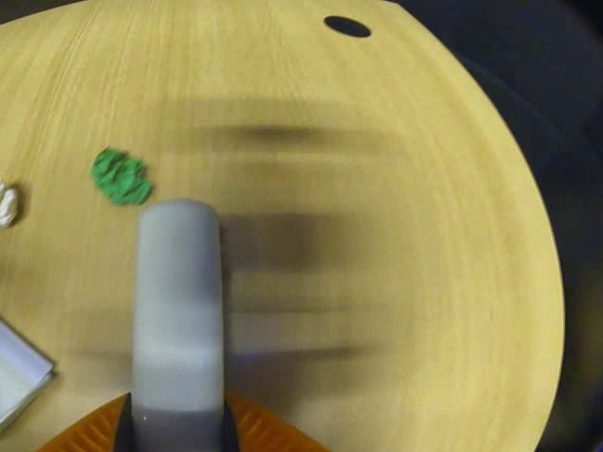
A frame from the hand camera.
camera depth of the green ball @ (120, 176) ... 199 millimeters
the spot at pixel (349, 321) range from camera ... 199 millimeters
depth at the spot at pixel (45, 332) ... 150 millimeters
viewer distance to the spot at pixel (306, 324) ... 192 millimeters
